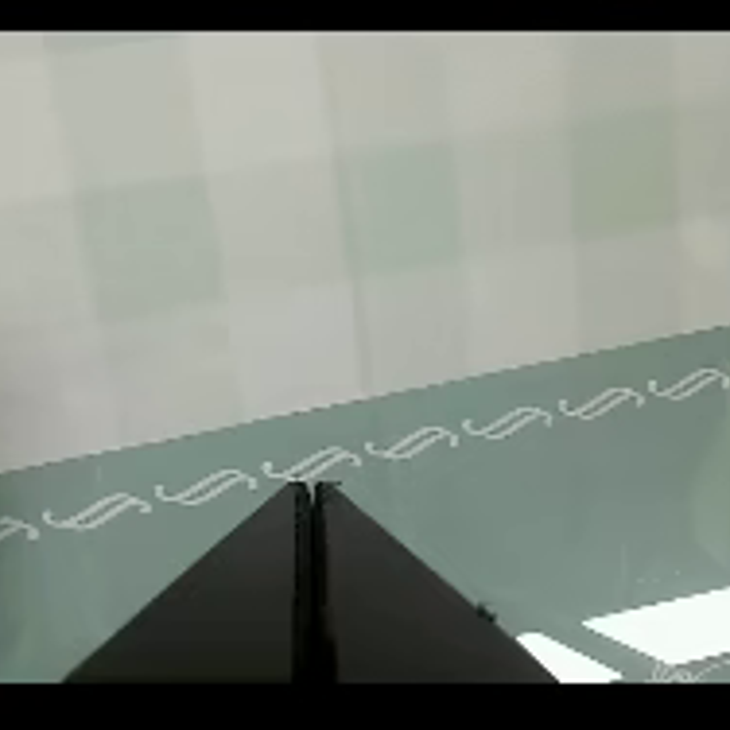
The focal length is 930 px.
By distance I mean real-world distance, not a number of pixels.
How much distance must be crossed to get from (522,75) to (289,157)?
0.079 m

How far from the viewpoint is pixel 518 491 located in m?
0.328

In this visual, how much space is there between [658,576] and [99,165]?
0.245 meters

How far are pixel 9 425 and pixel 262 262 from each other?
9.1 cm

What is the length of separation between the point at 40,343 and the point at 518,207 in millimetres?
156

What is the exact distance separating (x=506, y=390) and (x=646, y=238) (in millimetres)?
70

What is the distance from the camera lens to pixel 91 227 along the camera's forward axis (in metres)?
0.271

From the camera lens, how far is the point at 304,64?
0.913 ft

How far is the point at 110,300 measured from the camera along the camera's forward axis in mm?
277

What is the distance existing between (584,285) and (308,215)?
0.098m

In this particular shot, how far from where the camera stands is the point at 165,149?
27.2cm

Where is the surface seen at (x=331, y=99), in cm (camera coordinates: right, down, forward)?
(-1.0, -8.0, 28.2)

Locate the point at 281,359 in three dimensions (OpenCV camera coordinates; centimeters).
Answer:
(-2.6, -0.2, 29.5)

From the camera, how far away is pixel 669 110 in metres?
0.312

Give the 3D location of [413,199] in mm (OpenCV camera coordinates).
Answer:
(15, -52, 296)

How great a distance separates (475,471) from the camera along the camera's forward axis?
32.2cm

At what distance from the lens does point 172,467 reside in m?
0.293

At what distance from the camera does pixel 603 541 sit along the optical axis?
341 millimetres
